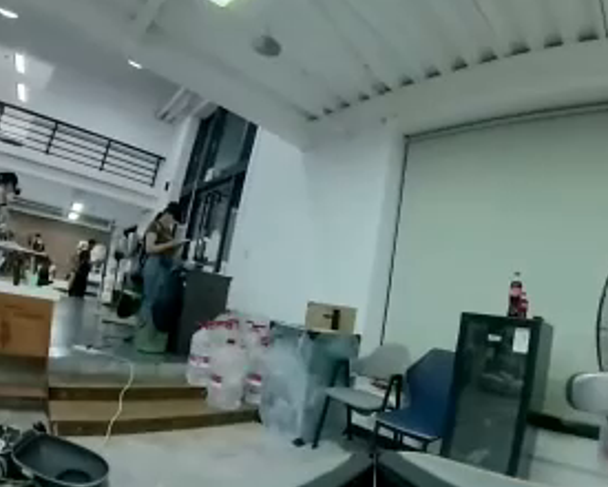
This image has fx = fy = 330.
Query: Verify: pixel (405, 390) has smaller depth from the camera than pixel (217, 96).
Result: Yes
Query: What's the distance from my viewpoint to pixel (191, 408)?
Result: I'd estimate 2.25 m.
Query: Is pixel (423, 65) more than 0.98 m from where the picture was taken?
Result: Yes
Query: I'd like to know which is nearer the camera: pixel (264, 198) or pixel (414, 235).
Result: Pixel (414, 235), I think.
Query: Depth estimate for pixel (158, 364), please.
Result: That's 2.67 m.
